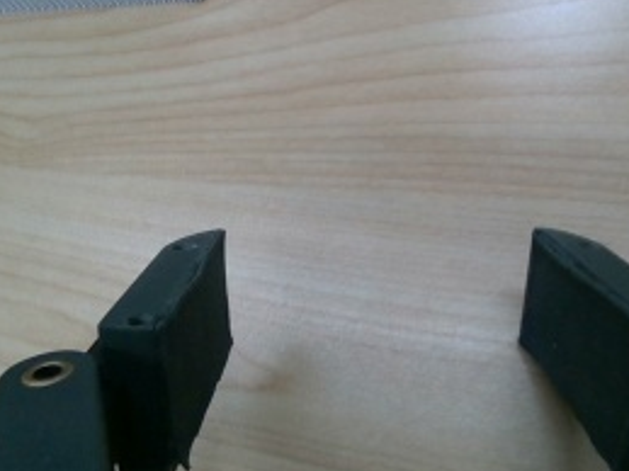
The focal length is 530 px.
Q: Checking: how far is point (435, 35) from my camera right now, in inches? Roughly is fine.
A: Looking through the camera, point (435, 35) is about 6 inches away.
Q: Straight-line distance, point (236, 146) to point (105, 59), in inches? Roughly is fine.
A: Between point (236, 146) and point (105, 59), the distance is 3 inches.
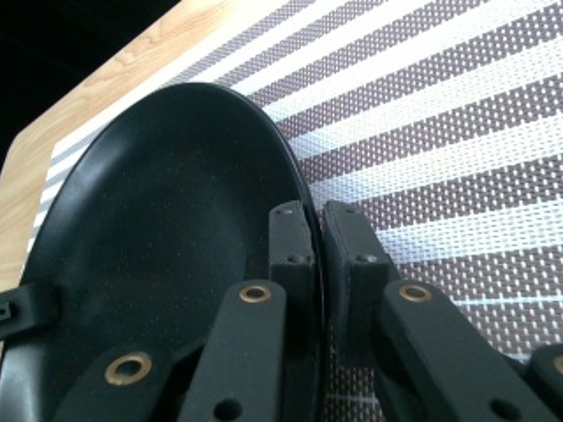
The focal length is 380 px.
Q: Checking: how far is point (266, 48) from my camera right now, in inches? Roughly is fine.
A: Looking through the camera, point (266, 48) is about 8 inches away.
Q: Straight-line distance, point (266, 48) to point (138, 254), in inches? Roughly is fine.
A: Between point (266, 48) and point (138, 254), the distance is 5 inches.
